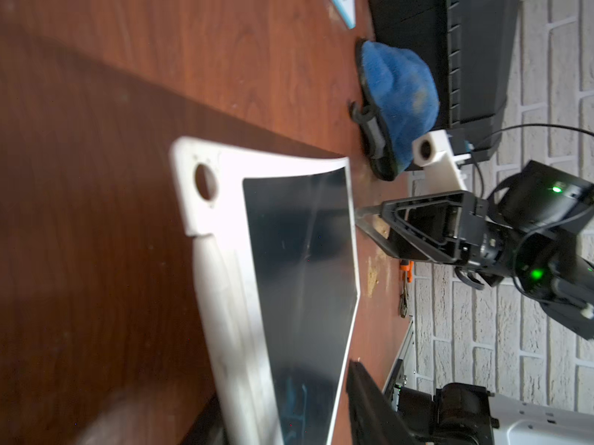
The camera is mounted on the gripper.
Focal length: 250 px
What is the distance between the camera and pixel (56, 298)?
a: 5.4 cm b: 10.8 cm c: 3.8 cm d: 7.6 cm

d

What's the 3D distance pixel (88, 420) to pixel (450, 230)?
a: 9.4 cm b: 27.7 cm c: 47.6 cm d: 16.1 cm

b

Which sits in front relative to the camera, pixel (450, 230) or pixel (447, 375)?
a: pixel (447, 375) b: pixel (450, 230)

b

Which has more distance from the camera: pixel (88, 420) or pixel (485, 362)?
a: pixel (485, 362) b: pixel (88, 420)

a

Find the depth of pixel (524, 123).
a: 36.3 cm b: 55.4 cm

b

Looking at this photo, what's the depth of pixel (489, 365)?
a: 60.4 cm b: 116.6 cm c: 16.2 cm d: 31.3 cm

a

